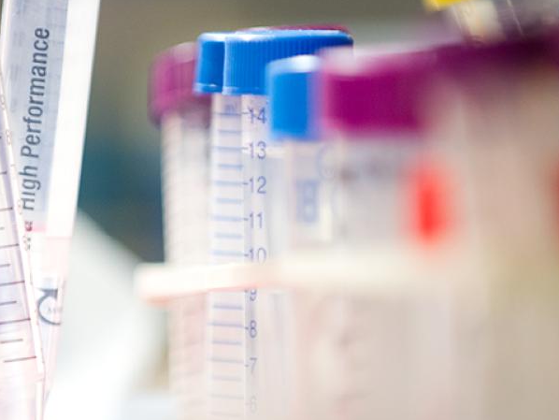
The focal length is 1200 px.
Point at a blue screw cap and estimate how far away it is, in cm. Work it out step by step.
Location: (268, 50)
Endpoints: (224, 70), (346, 33)
Size in the image = sqrt((346 - 224)^2 + (70 - 33)^2) = 127 px
Actual size ≈ 2.1 cm
Distance = focal length * actual size / size in the image = 1200 * 2.1 / 127 = 19.8 cm
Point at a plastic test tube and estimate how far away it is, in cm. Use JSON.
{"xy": [257, 207], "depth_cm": 20.8}
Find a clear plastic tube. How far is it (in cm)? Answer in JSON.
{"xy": [227, 253], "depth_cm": 21.6}
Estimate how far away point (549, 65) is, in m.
0.16
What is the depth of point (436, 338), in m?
0.16
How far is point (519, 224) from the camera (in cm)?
15.6
